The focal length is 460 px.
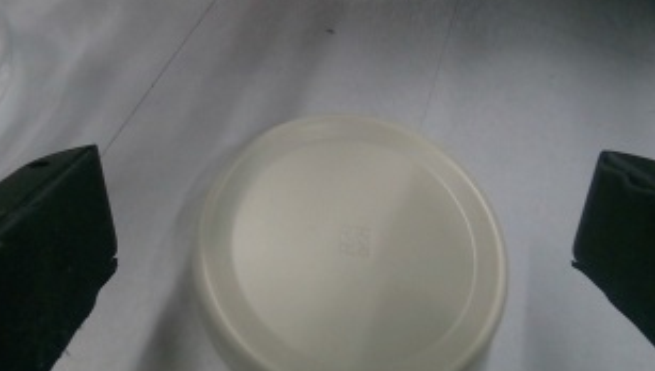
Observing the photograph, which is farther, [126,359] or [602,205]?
[126,359]

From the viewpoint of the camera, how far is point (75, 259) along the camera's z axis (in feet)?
0.234

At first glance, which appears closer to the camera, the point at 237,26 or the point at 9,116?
the point at 9,116

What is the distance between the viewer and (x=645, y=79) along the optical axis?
0.201m

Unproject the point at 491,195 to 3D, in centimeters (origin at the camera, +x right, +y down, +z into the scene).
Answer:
(5.5, 0.3, 15.8)

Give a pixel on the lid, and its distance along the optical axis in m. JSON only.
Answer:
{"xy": [348, 265], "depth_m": 0.117}

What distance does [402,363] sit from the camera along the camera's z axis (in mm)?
105

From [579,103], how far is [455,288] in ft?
0.375

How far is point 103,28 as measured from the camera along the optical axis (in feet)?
0.569

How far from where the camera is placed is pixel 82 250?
0.239ft

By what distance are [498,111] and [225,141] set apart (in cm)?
10.3

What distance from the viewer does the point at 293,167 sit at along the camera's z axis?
13.0 centimetres

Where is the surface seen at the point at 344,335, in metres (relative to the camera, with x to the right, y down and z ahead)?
(0.004, 0.035, 0.107)

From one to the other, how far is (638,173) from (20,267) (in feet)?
0.313

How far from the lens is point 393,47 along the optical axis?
18.9 cm

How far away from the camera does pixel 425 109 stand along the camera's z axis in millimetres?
174

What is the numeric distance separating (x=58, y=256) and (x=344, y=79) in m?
0.128

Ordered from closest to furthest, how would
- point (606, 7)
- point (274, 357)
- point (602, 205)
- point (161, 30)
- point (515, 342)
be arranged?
point (602, 205) → point (274, 357) → point (515, 342) → point (161, 30) → point (606, 7)
